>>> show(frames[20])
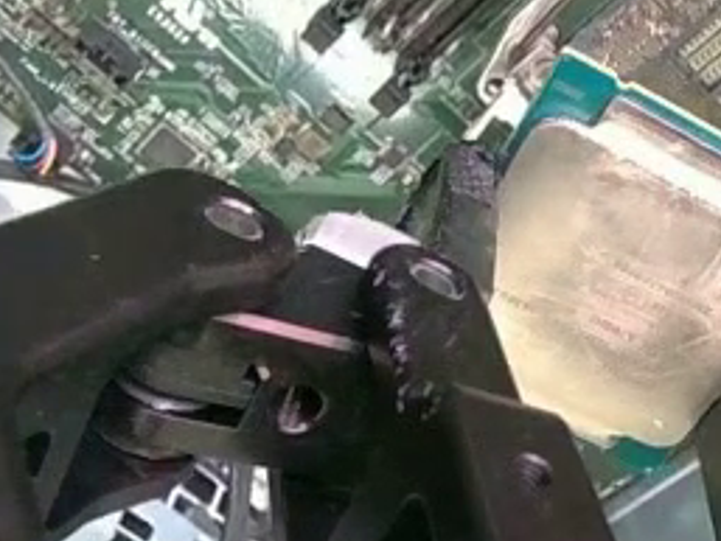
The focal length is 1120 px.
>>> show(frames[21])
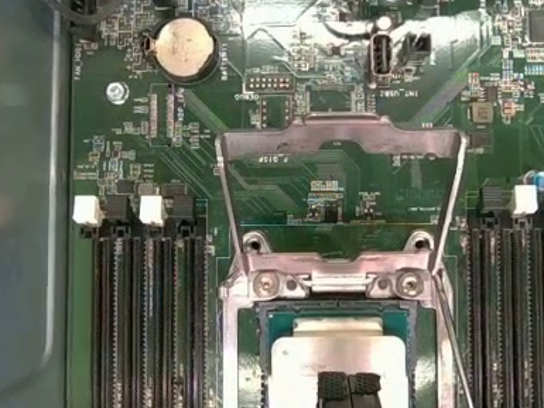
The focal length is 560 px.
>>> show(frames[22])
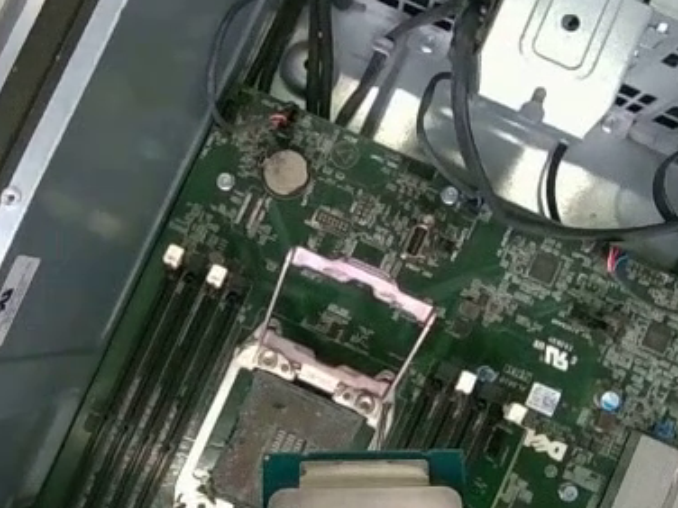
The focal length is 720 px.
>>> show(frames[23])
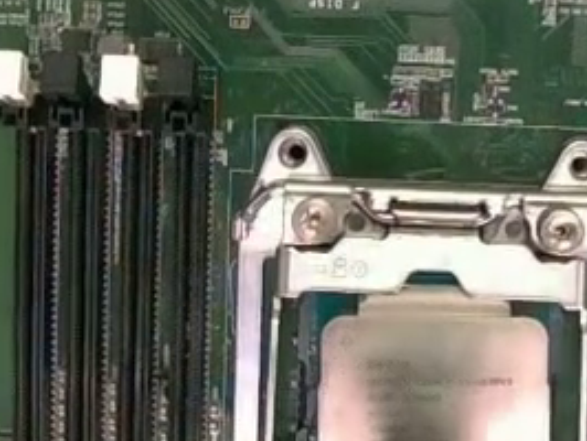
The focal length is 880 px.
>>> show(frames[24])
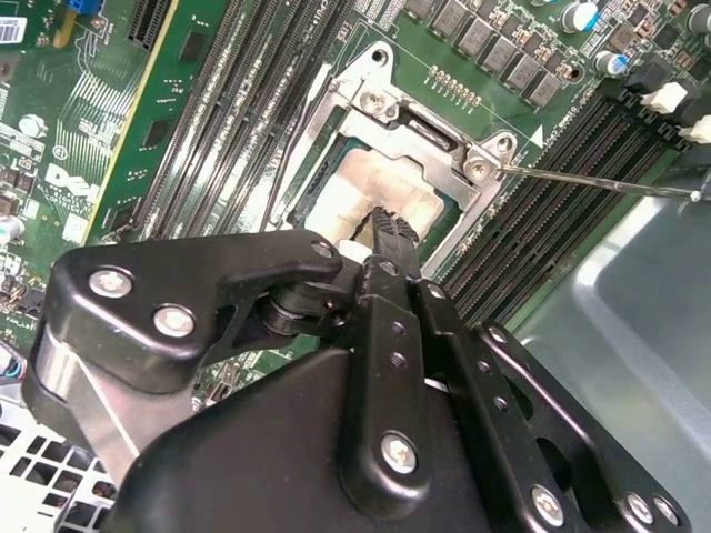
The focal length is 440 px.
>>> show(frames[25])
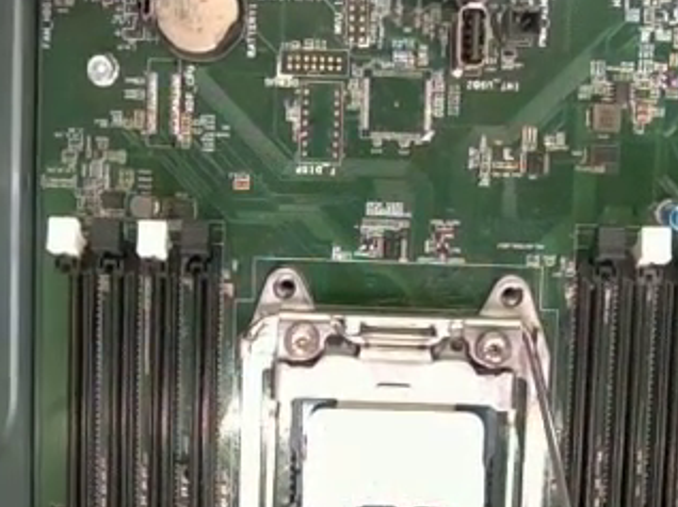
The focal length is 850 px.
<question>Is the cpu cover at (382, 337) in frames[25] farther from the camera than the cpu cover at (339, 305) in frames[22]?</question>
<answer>no</answer>
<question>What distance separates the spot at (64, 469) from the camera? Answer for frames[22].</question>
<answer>0.311 m</answer>
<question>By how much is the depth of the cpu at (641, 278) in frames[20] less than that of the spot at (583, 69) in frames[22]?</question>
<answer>0.103 m</answer>
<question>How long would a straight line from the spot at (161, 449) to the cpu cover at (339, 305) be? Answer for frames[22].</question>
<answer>0.100 m</answer>
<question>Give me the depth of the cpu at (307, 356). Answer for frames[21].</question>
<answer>0.176 m</answer>
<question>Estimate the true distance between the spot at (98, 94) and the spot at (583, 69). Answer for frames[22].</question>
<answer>0.158 m</answer>
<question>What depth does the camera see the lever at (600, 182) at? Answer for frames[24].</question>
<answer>0.120 m</answer>
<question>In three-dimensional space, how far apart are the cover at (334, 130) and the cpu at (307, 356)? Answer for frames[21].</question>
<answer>0.078 m</answer>
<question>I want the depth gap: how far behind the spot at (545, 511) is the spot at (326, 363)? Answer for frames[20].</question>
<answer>0.027 m</answer>
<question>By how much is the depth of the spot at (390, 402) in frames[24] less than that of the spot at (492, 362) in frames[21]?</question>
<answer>0.109 m</answer>
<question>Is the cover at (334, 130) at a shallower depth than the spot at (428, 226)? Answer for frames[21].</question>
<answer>yes</answer>
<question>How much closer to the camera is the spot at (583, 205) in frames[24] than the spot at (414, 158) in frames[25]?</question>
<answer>0.031 m</answer>
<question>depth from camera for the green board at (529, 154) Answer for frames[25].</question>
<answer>0.205 m</answer>
